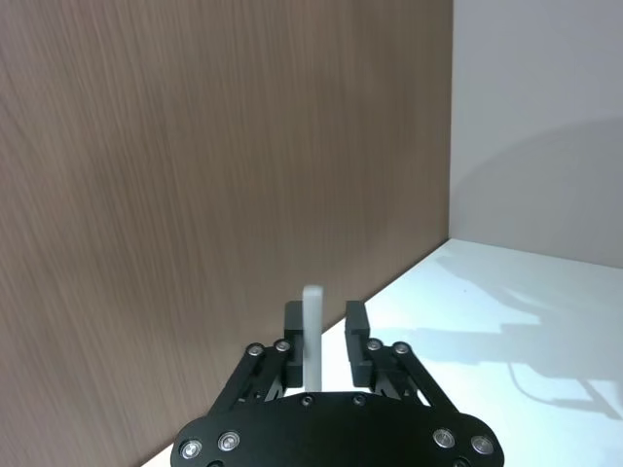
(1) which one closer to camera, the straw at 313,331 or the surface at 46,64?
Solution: the straw at 313,331
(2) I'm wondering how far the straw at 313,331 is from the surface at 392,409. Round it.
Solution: roughly 5 cm
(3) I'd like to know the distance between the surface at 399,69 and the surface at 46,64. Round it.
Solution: roughly 45 cm
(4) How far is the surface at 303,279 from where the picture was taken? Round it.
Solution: roughly 49 cm
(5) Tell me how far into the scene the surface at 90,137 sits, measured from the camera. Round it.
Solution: roughly 28 cm
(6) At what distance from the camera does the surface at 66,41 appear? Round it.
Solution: roughly 26 cm
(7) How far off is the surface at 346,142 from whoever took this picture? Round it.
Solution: roughly 50 cm
